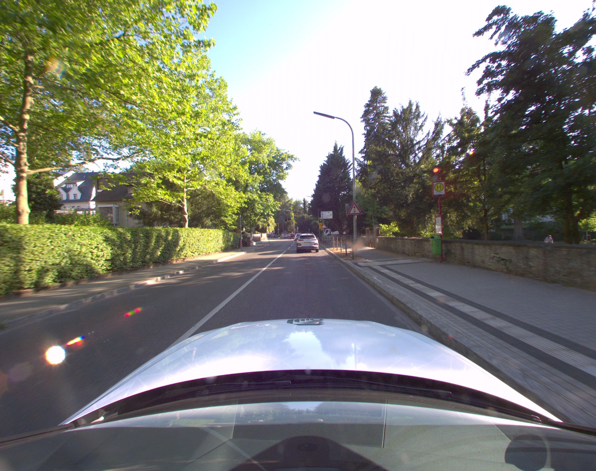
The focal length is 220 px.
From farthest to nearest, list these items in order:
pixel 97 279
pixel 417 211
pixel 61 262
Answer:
pixel 417 211 → pixel 97 279 → pixel 61 262

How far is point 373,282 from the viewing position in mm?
6315

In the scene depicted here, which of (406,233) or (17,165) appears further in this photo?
(406,233)

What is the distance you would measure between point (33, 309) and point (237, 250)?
17.8m

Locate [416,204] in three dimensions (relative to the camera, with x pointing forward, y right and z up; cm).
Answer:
(1236, 636, 163)

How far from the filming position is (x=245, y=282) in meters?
6.95

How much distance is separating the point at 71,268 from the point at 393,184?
15845mm

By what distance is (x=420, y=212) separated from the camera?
12743 millimetres

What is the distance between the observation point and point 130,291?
671cm

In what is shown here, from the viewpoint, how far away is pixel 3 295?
18.3ft

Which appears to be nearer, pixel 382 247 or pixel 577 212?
pixel 577 212

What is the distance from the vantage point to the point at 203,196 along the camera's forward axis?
2252 centimetres

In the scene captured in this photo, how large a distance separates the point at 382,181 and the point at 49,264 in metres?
16.0

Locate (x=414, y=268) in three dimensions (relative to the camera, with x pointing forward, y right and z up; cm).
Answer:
(766, 384, -116)

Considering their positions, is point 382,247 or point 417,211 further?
point 382,247

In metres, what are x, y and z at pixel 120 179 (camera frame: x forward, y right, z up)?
(10.39, -8.48, 2.52)

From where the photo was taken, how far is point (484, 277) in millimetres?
5747

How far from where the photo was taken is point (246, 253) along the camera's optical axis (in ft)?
65.5

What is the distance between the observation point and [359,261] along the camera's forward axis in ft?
34.2

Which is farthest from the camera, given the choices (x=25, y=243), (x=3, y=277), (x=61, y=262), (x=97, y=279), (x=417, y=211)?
(x=417, y=211)

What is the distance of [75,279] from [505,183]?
50.8ft

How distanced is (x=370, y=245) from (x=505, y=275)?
1419cm

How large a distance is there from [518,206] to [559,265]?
345 centimetres
